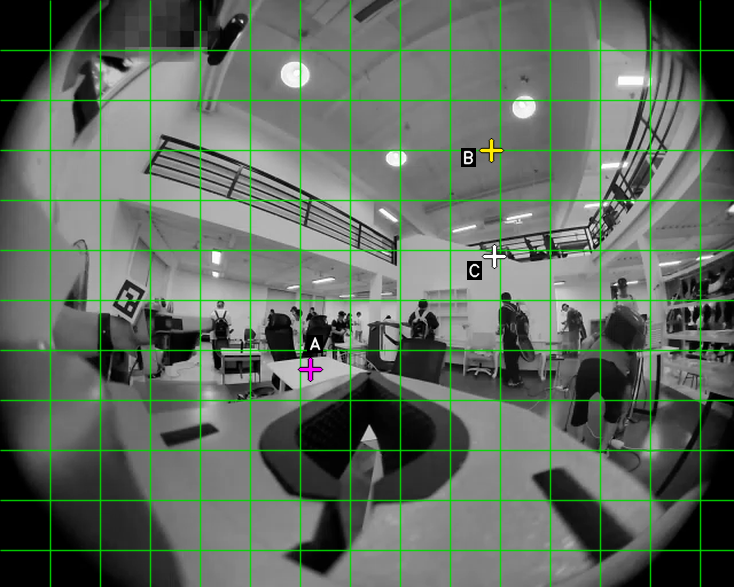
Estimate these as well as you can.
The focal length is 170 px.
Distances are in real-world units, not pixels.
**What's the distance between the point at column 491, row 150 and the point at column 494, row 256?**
Looks like 3.46 meters.

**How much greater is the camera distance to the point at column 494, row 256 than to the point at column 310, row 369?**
It's 2.29 meters farther away.

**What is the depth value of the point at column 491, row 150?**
Estimated at 3.72 meters.

